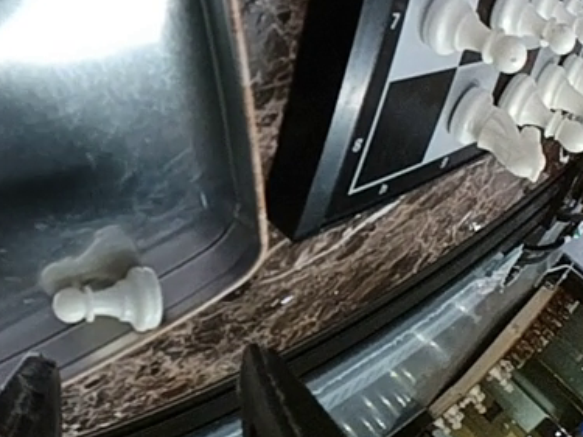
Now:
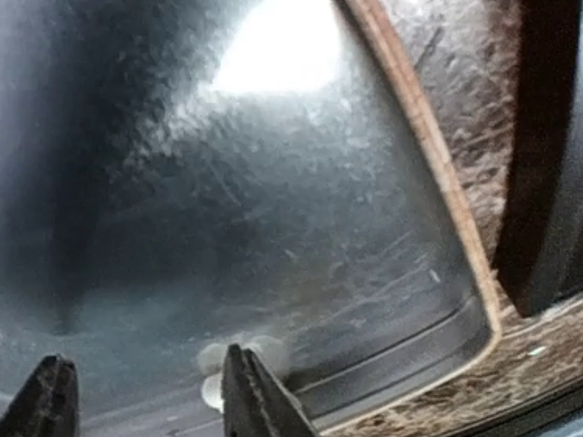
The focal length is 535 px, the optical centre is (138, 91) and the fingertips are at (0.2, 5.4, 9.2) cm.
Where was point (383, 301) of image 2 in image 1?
[161, 221]
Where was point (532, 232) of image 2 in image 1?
[304, 165]
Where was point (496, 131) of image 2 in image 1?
[281, 82]
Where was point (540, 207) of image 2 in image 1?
[312, 144]
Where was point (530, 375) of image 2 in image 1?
[280, 326]
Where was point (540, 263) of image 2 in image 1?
[312, 187]
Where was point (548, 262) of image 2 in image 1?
[318, 186]
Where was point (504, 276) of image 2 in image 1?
[274, 210]
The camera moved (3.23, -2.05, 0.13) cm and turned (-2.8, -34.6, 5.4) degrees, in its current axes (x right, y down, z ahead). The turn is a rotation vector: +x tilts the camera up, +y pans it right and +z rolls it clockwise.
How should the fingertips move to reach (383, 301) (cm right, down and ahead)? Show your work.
Same point in image 1: (161, 221)
Lens distortion: too large to triangulate
Depth by eye ≈ 9.8 cm
Right of the camera ≈ 5.1 cm
Down from the camera ≈ 4.4 cm
Offset = (right, down, depth) - fingertips = (5.1, 4.4, 9.8) - (0.2, 5.4, 9.2) = (4.9, -1.0, 0.6) cm
Between the fingers? maybe
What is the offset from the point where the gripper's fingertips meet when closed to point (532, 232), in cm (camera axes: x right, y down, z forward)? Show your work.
Same point in image 1: (304, 165)
Lens distortion: too large to triangulate
Depth by eye ≈ 7.7 cm
Right of the camera ≈ 7.2 cm
Down from the camera ≈ 2.6 cm
Offset = (right, down, depth) - fingertips = (7.2, 2.6, 7.7) - (0.2, 5.4, 9.2) = (7.0, -2.8, -1.5) cm
Between the fingers? no
